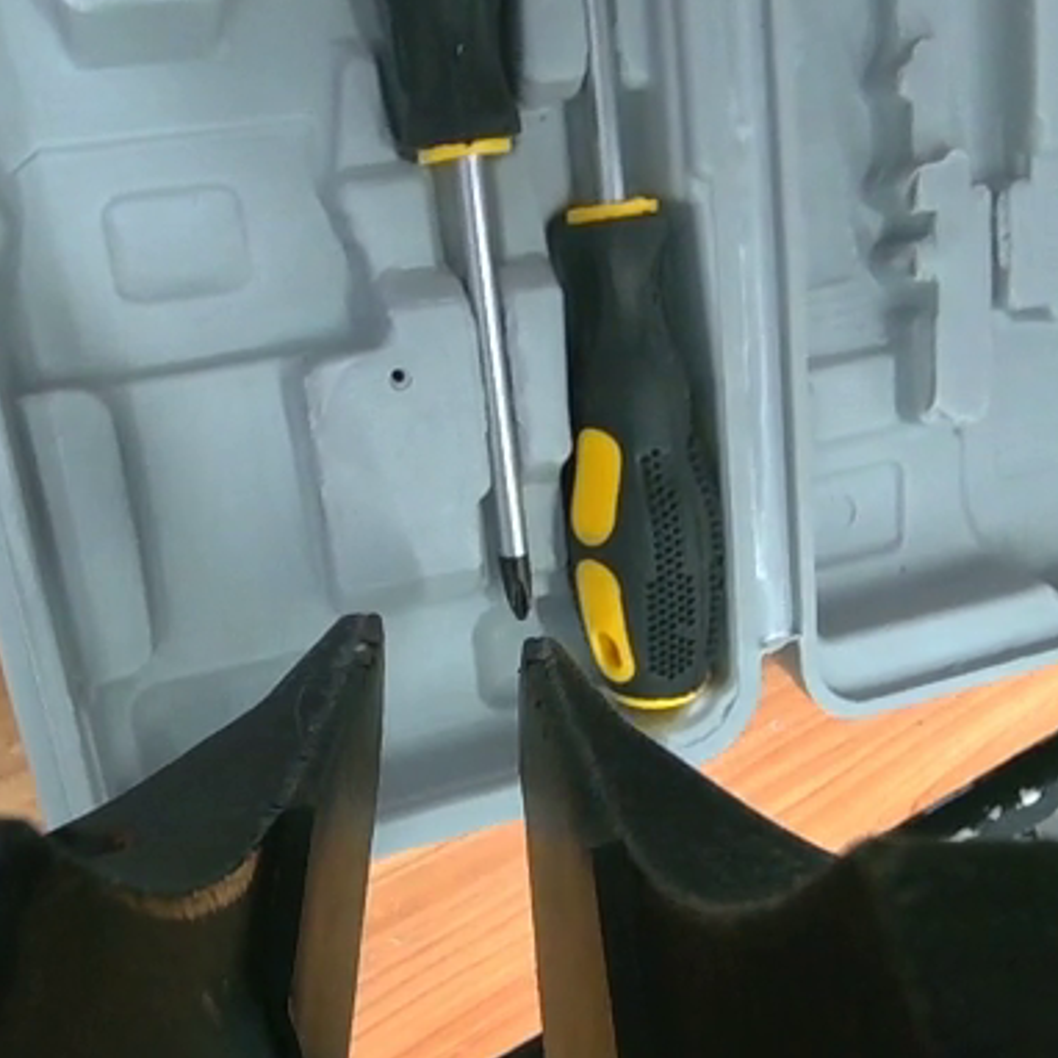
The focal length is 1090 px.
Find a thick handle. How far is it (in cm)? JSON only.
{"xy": [641, 480], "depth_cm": 17.2}
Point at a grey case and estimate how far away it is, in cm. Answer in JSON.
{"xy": [973, 106], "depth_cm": 19.0}
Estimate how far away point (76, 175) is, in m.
0.153
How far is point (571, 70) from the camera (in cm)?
16.1
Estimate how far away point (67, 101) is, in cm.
15.1
